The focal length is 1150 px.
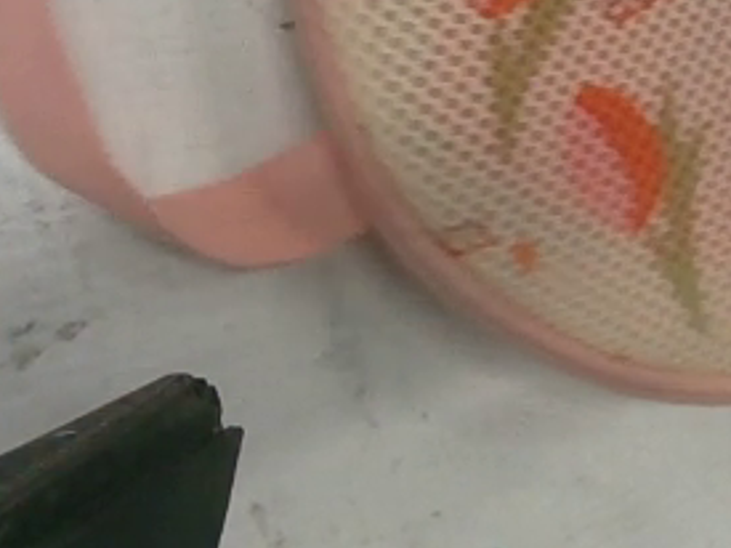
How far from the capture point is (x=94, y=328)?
224mm

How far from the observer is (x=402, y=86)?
203 mm

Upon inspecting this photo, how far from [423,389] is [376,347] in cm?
1.4

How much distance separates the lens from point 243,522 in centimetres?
23.7

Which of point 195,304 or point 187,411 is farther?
point 195,304

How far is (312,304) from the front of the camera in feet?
0.78

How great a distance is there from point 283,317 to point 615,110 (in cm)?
7.7

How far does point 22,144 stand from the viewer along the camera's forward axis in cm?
21.7

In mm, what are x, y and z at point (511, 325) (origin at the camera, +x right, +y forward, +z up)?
(28, 215, -10)

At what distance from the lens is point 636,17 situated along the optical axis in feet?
0.70

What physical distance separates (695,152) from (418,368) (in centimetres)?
7.4

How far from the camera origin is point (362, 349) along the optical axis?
0.24 m

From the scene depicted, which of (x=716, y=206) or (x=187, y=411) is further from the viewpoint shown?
(x=716, y=206)

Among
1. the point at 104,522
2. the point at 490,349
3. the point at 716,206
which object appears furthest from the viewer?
the point at 490,349

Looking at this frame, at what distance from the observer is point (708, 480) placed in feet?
0.91

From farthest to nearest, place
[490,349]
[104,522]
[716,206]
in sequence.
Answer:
[490,349] > [716,206] > [104,522]

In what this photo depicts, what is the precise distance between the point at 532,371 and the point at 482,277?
53 millimetres

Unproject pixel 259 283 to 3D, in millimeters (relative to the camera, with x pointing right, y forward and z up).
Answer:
(-19, 234, -2)

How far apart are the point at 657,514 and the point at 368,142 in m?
0.13

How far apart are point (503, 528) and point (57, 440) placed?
0.15 metres

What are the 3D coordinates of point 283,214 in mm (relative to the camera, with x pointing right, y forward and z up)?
(-15, 234, 12)

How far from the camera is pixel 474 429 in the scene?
0.833 feet

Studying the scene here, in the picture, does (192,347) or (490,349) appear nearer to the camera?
(192,347)
